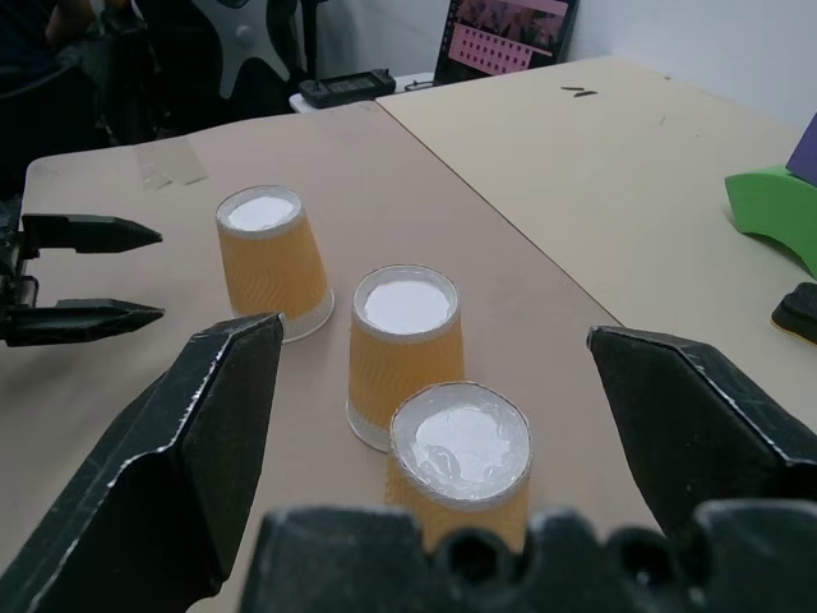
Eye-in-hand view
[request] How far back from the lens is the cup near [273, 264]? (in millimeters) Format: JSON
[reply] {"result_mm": 298}
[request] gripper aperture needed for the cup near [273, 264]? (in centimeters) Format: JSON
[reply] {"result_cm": 6.0}
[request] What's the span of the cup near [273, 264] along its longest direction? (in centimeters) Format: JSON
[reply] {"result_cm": 10.0}
